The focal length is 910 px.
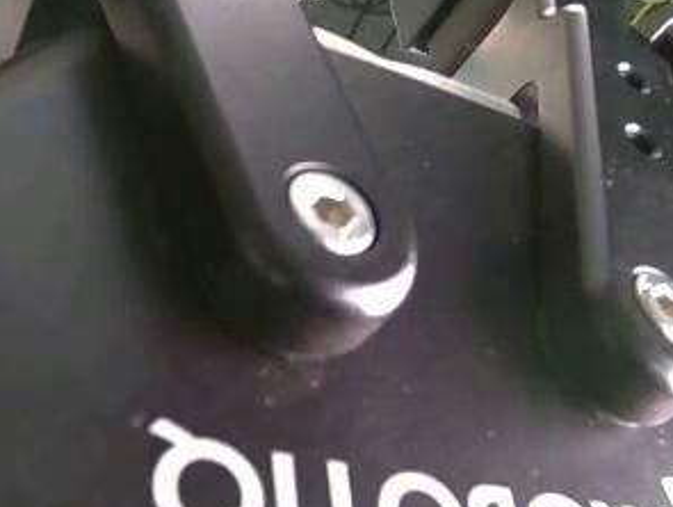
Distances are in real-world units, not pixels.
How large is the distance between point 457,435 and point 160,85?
40 mm

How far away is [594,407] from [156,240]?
4.5 centimetres

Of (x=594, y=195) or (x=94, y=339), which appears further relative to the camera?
(x=594, y=195)

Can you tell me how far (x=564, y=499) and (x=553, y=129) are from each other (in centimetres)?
4.7

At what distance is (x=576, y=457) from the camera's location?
8.4 centimetres

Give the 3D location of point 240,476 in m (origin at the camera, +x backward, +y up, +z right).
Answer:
(-0.067, -0.017, -0.007)

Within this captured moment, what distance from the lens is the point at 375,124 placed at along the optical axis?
0.098 meters

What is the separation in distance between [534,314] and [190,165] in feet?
0.128

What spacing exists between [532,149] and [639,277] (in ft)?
0.078

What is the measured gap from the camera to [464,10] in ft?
0.486

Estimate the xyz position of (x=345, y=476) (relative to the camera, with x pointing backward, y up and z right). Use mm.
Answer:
(-71, -18, 1)

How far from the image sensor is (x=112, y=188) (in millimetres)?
77

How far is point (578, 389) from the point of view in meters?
0.089

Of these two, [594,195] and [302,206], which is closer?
[302,206]

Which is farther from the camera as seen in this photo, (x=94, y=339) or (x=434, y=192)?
(x=434, y=192)

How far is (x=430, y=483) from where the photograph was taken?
75 mm

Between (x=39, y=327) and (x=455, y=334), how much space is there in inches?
1.52

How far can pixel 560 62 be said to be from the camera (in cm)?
11.6

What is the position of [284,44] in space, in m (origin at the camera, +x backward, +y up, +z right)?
(-0.086, 0.019, -0.005)

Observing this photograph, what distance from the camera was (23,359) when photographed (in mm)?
64

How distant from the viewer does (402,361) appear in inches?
3.17
